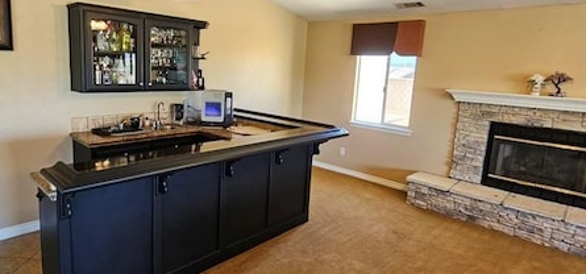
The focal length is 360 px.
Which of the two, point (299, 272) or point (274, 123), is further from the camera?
point (274, 123)

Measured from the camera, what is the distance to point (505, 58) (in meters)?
4.06

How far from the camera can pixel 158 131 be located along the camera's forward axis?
133 inches

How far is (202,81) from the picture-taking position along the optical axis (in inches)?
156

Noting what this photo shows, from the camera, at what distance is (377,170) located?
5.13 m

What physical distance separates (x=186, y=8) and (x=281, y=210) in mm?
2350

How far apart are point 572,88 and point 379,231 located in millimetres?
2323

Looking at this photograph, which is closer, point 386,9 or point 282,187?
point 282,187

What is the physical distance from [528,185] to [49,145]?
4749 millimetres

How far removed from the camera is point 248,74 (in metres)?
4.72

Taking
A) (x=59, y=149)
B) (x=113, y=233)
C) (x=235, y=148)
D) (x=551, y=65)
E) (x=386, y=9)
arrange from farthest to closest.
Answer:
(x=386, y=9) > (x=551, y=65) > (x=59, y=149) > (x=235, y=148) > (x=113, y=233)

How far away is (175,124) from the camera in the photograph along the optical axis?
3.77 meters

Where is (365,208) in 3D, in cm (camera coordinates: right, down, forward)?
(78, 78, 417)

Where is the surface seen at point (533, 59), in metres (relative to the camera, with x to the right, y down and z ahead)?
(2.42, -0.79, 3.90)

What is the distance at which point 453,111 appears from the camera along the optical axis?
4454 mm

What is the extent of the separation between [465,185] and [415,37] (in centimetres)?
182

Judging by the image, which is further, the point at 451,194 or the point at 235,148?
the point at 451,194

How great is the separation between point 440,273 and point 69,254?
102 inches

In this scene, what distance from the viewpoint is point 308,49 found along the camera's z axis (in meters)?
5.63

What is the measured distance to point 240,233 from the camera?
2877 mm

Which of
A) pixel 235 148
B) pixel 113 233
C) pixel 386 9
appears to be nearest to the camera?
pixel 113 233

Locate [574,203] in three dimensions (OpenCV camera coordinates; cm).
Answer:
(274, 64, 391)

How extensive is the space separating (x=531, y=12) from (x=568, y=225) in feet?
6.79
